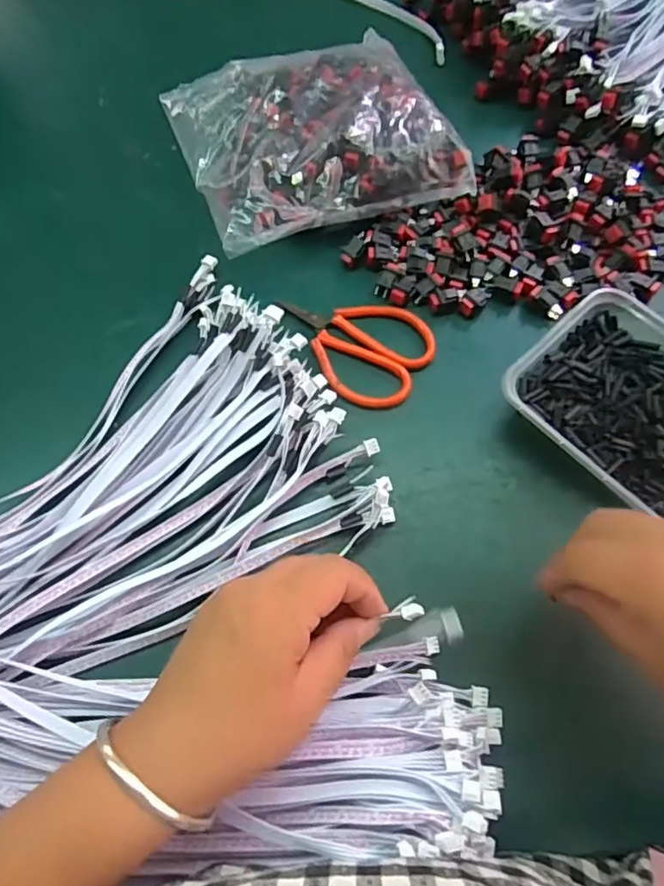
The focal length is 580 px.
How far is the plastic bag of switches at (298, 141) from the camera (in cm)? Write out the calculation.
Endpoints: (192, 180), (443, 113)
True size: about 20.1 cm
Size in the image = sqrt((443 - 192)^2 + (180 - 113)^2) = 260 px
Depth = focal length * true size / size in the image = 580 * 20.1 / 260 = 44.8 cm
